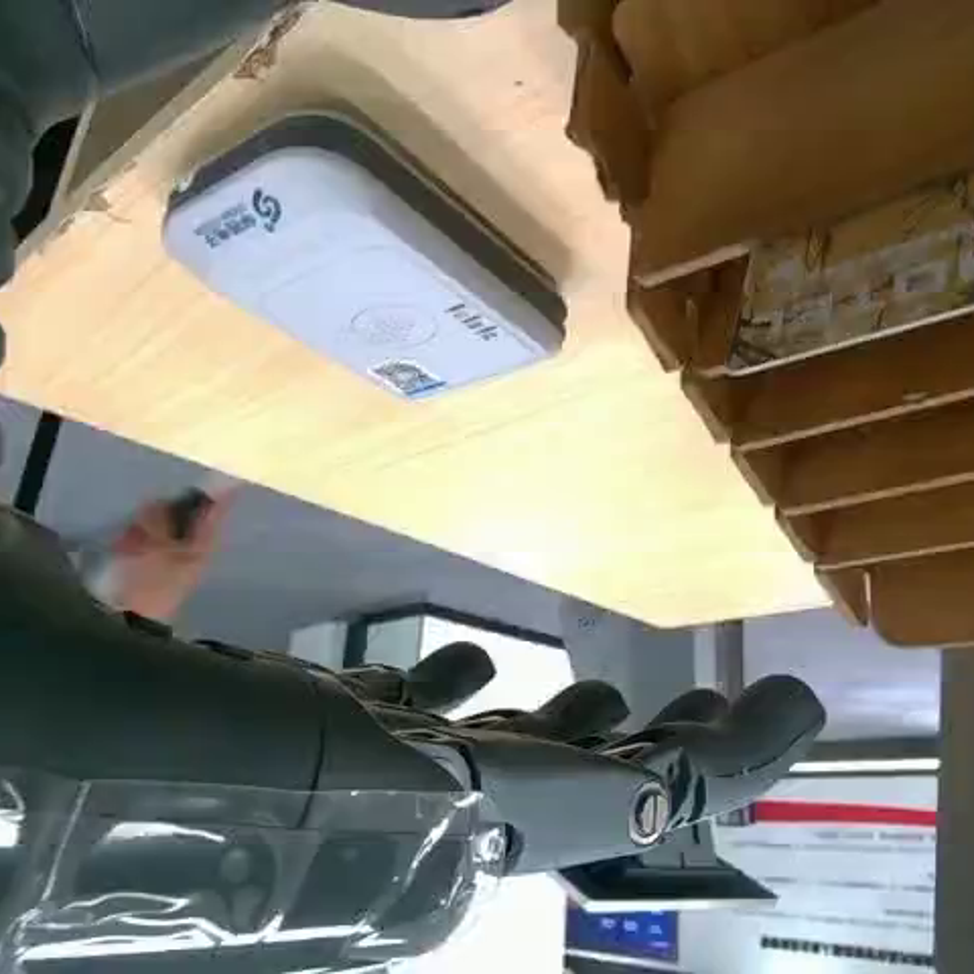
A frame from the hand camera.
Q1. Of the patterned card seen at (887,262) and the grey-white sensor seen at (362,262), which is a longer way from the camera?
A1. The grey-white sensor is the farther one.

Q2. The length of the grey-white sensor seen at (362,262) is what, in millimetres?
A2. My estimate is 126 mm.

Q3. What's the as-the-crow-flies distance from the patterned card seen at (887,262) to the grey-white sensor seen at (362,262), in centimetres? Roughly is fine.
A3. That's roughly 18 cm.

